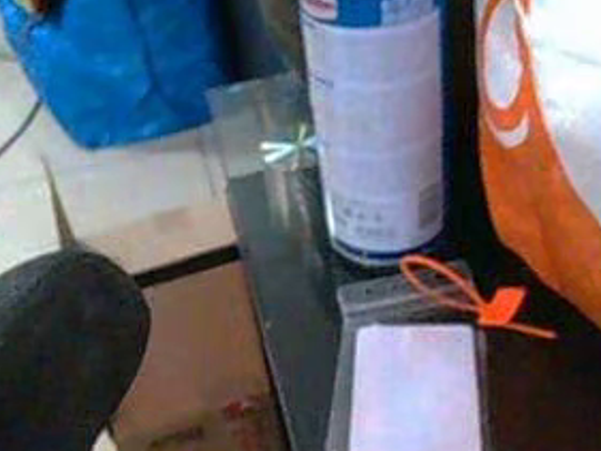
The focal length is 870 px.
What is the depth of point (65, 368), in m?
0.081
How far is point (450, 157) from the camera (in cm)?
40.3
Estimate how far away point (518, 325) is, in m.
0.381
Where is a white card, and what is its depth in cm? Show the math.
Location: (418, 394)
Edges: (351, 405), (480, 405)
Span in pixels = 480 - 351 = 129 px
True span ≈ 5.2 cm
Distance = focal length * true span / span in pixels = 870 * 5.2 / 129 = 35.1 cm
